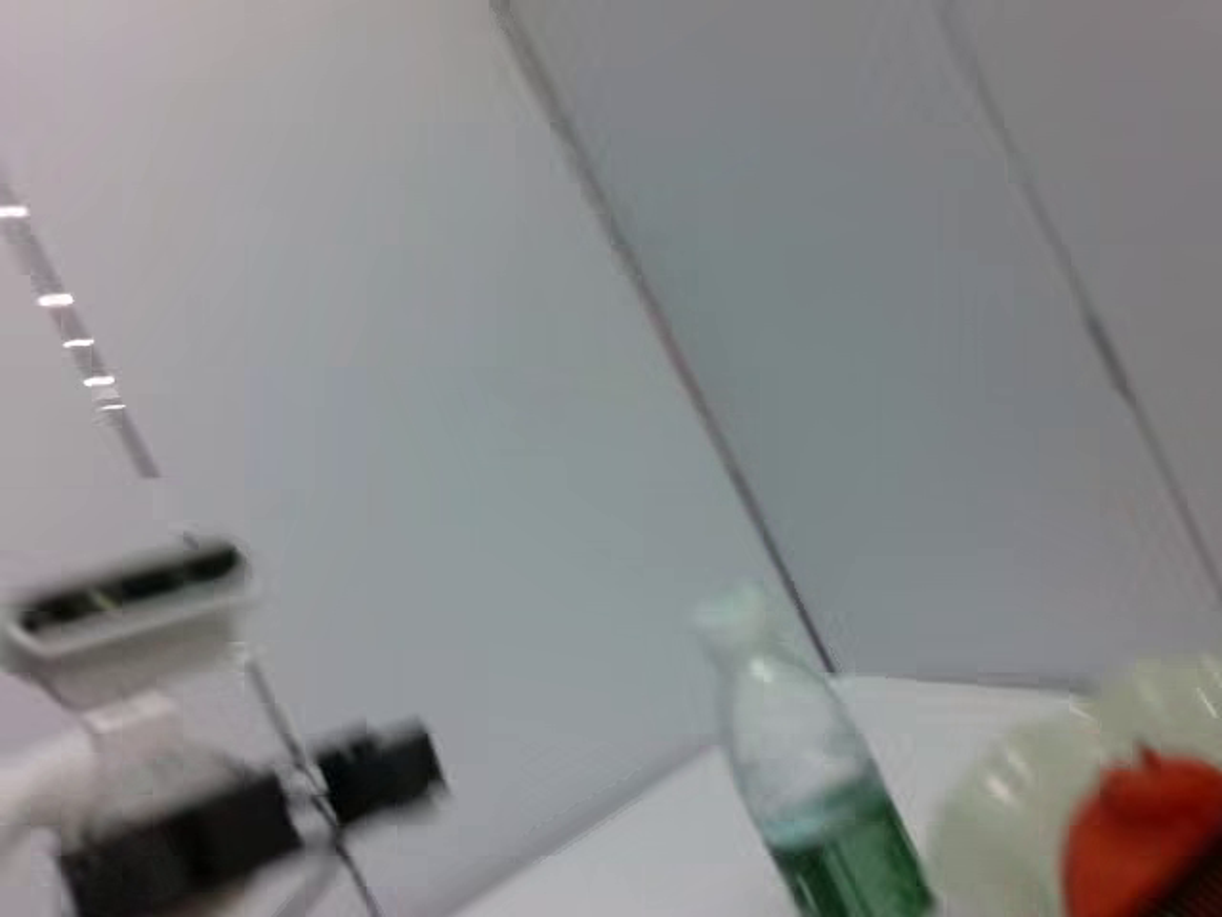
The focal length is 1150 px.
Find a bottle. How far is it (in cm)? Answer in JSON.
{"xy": [812, 791], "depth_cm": 48.8}
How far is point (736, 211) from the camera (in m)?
0.801
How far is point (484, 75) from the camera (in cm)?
91.8
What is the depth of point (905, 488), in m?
0.782
